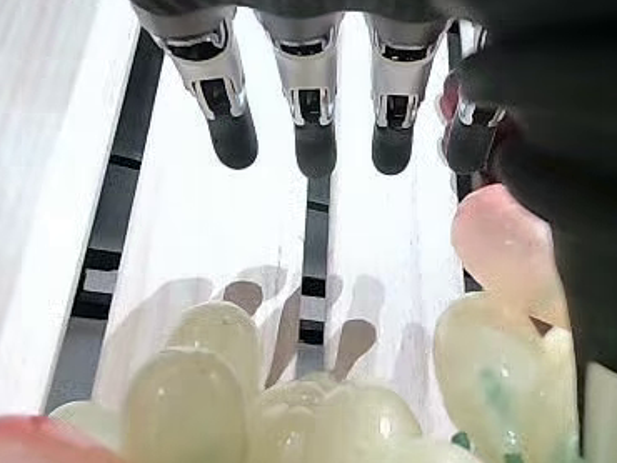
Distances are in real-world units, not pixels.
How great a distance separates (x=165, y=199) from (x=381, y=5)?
0.121 meters

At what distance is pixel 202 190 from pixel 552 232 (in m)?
0.146

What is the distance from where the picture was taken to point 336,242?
20.2cm

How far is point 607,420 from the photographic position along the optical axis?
69mm

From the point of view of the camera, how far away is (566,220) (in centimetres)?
6.0

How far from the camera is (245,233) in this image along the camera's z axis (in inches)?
7.52

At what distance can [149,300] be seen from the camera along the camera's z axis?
6.63 inches

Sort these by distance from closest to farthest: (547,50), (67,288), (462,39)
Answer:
(547,50) < (67,288) < (462,39)

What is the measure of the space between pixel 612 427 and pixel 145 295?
0.451 feet

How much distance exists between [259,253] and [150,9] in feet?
0.348

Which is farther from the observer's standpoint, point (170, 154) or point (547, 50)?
point (170, 154)

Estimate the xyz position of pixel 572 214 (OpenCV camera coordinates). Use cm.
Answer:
(3.1, -0.2, 5.9)

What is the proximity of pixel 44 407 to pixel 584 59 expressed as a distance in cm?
15.0

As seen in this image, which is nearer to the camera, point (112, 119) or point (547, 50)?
point (547, 50)

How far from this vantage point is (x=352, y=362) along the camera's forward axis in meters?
0.182

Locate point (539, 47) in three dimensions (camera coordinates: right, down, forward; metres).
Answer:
(0.023, -0.018, 0.053)

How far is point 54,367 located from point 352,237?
0.109 meters

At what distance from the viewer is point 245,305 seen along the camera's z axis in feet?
0.588

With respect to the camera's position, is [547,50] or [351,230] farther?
[351,230]

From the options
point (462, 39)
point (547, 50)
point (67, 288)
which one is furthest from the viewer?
point (462, 39)

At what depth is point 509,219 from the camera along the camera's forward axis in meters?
0.097

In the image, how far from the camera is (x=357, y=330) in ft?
0.618

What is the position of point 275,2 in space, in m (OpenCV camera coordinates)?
(-0.005, -0.034, 0.084)
